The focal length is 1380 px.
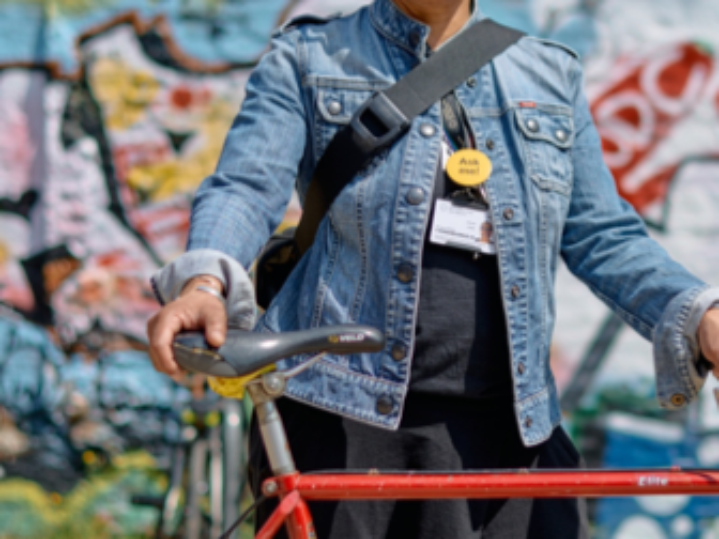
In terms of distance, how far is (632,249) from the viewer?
2.23 metres

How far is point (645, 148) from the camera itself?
6056 millimetres

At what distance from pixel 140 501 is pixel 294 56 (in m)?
3.80

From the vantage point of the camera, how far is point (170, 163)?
246 inches

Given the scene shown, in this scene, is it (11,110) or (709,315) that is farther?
(11,110)

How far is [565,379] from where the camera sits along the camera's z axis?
238 inches

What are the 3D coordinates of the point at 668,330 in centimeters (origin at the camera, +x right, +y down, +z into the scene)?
(47, 9, 209)

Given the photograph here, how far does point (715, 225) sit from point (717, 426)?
0.89 m

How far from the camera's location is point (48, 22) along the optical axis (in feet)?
20.6

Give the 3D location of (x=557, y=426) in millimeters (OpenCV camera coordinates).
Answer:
(317, 251, 2193)

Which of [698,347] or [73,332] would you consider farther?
[73,332]

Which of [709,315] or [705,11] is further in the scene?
[705,11]

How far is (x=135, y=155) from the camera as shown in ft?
20.5

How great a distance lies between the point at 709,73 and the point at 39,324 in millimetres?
3191

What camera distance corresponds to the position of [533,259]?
7.00ft

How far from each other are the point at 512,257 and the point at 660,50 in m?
4.21

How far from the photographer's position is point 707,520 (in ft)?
19.4

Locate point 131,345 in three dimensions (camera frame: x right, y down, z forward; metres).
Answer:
(-1.02, 0.34, 6.28)

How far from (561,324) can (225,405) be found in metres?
1.54

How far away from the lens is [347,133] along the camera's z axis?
210 cm

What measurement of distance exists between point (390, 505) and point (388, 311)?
30 cm
